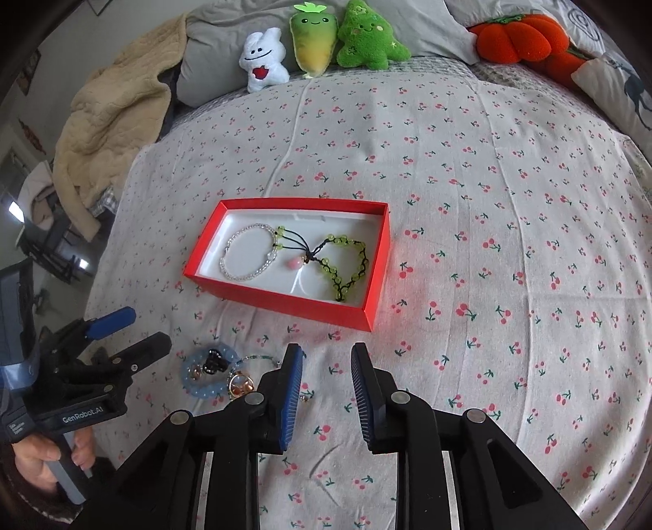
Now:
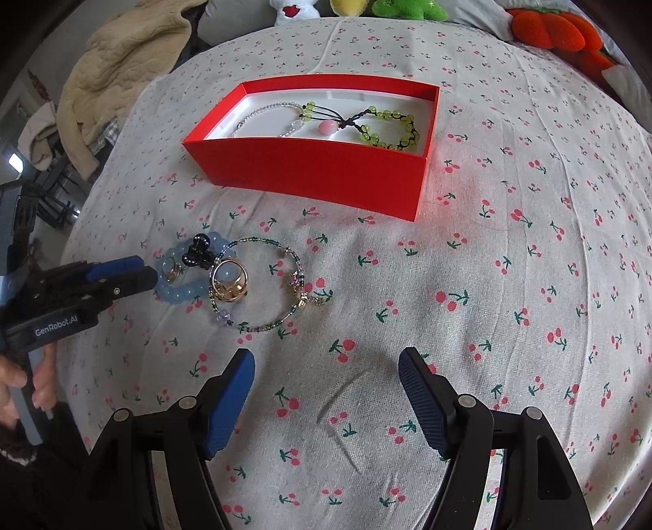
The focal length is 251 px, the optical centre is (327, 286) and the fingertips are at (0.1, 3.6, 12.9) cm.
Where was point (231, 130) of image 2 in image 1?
[220, 254]
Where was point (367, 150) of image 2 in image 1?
[324, 303]
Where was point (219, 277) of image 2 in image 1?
[233, 381]
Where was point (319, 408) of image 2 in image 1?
[310, 469]
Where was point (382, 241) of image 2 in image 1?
[345, 355]
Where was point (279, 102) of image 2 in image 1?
[255, 223]
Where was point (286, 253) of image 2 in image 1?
[278, 364]
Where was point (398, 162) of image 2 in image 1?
[346, 311]
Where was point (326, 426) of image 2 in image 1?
[315, 479]
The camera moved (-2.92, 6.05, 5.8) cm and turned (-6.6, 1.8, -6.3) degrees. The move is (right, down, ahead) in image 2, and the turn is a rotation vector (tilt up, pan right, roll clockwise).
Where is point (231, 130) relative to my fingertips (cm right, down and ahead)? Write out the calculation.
In image 1: (220, 254)
Lens distortion: too large to triangulate
Depth ~ 17.3 cm
Right of the camera ~ -8.2 cm
Down from the camera ~ -13.3 cm
Offset = (right, down, depth) - fingertips = (-8.2, -13.3, 17.3) - (0.1, 3.6, 12.9) = (-8.3, -16.9, 4.4) cm
Is that point where the fingertips would close? no
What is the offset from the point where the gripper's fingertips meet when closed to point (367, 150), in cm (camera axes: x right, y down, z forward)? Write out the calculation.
In image 1: (324, 303)
Lens distortion: too large to triangulate
Depth ~ 11.1 cm
Right of the camera ~ 2.0 cm
Down from the camera ~ -6.8 cm
Offset = (right, down, depth) - fingertips = (2.0, -6.8, 11.1) - (0.1, 3.6, 12.9) = (1.9, -10.4, -1.8) cm
Is that point where the fingertips would close? no
